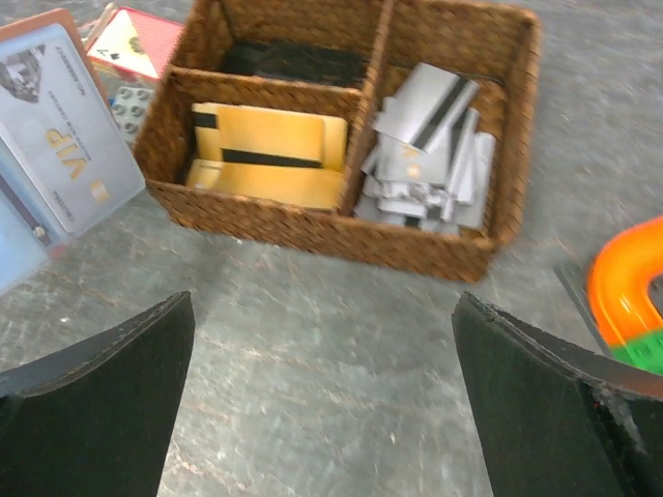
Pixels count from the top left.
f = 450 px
Prompt: Please estimate the fingertips' distance from the basket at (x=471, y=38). [inches] Just the number.
Response: 11.7

Prompt: How far left or right should I steer the arm to line up with the green brick (inches)?
Response: right by 8.1

Prompt: Along the tool's pointing axis, how far past the tip is the green brick (inches)? Just the number.
Response: 1.8

